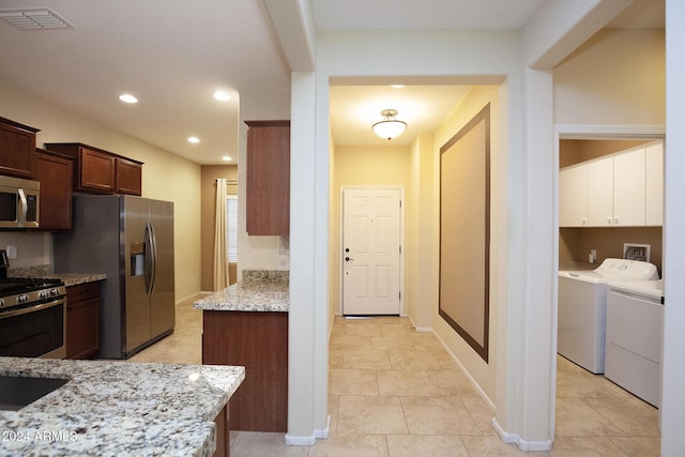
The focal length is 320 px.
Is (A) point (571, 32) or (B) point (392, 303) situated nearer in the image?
(A) point (571, 32)

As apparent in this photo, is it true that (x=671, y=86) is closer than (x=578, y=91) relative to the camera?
Yes

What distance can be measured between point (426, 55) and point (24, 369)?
2443mm

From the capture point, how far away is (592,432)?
86.9 inches

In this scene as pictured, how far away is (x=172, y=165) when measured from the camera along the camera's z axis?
5.53 m

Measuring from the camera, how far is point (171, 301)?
4.18 metres

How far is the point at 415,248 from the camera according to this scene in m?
4.55

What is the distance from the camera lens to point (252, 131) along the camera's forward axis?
2.39 meters

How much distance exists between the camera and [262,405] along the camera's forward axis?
216cm

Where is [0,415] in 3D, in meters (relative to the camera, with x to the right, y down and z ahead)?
(-0.80, 0.44, 0.76)

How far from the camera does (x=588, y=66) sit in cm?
209

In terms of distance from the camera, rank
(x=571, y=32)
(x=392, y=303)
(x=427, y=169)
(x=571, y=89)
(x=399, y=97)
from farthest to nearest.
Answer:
(x=392, y=303) → (x=427, y=169) → (x=399, y=97) → (x=571, y=89) → (x=571, y=32)

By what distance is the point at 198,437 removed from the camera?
687 millimetres

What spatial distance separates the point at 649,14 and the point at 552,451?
2754 millimetres

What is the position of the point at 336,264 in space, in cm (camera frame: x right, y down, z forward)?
(-9, 57, 500)

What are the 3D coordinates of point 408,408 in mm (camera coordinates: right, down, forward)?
(510, 1394, 2496)

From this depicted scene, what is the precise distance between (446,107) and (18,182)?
155 inches

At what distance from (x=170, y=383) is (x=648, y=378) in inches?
136

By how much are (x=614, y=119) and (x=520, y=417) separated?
2.01 meters

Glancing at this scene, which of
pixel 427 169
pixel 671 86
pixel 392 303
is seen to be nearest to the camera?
pixel 671 86

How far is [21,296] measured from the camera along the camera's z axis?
248 centimetres

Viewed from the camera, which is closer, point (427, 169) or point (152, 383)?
point (152, 383)

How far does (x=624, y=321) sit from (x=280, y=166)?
3.18m
